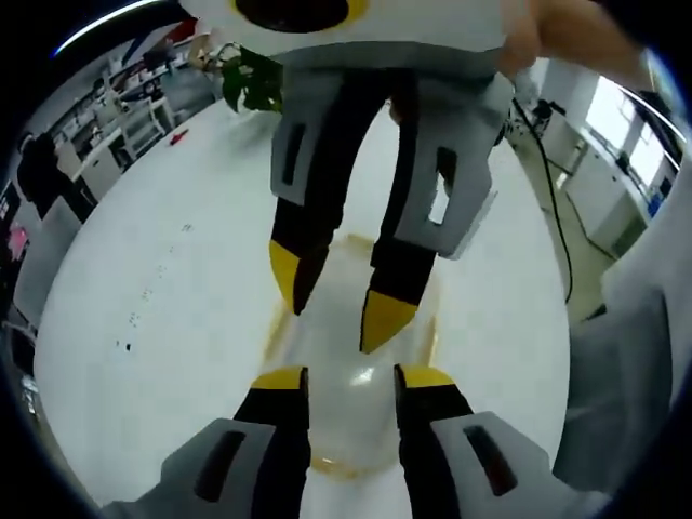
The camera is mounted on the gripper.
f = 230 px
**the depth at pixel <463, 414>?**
Looks like 58 mm.

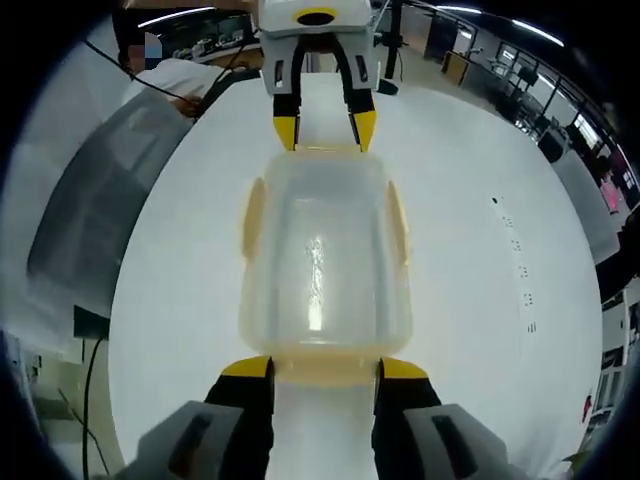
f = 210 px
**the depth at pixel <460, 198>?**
Looks like 253 mm.

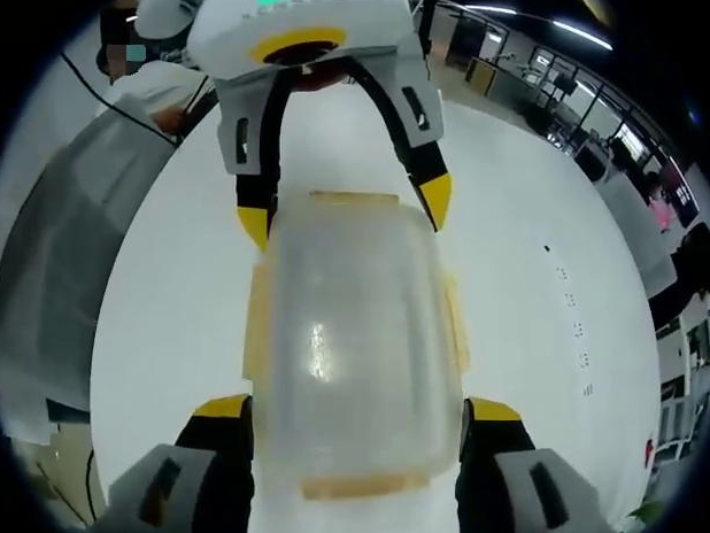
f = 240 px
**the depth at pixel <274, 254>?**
Looks like 174 mm.

